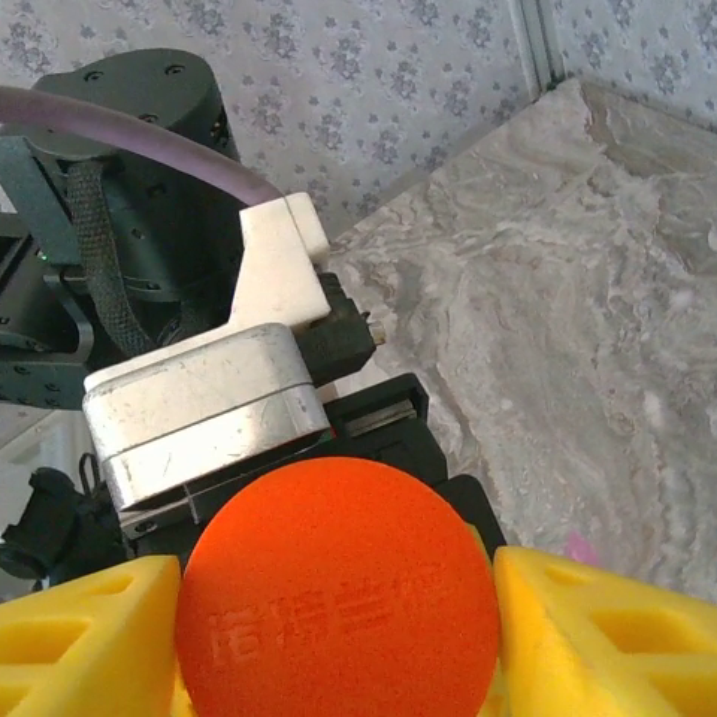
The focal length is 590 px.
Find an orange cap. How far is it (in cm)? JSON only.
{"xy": [338, 598], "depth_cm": 8.4}
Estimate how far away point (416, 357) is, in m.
0.59
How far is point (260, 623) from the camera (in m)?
0.08
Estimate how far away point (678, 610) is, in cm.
6.9
